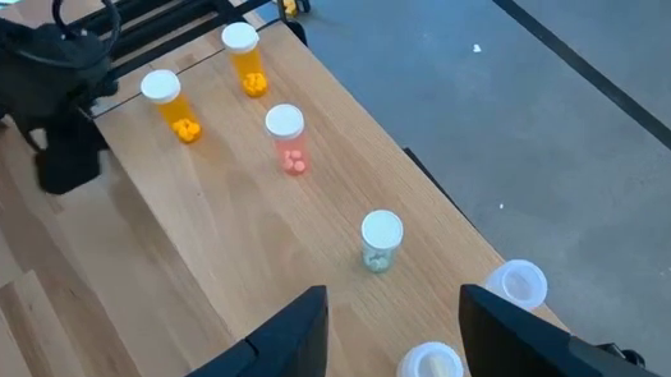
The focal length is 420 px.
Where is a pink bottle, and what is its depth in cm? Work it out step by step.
Pixel: (285, 119)
Opposite edges: (273, 142), (305, 137)
Size in pixels = √((305 − 273)² + (142 − 137)²) = 32 px
Real size ≈ 2.3 cm
Distance = focal length × real size / size in pixels = 420 × 2.3 / 32 = 30.2 cm
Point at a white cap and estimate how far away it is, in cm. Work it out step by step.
Pixel: (240, 36)
Opposite edges: (221, 37), (258, 37)
Size in pixels = 258 − 221 = 37 px
Real size ≈ 2.8 cm
Distance = focal length × real size / size in pixels = 420 × 2.8 / 37 = 31.8 cm
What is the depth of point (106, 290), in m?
0.448
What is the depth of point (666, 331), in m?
1.302
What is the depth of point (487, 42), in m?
1.694
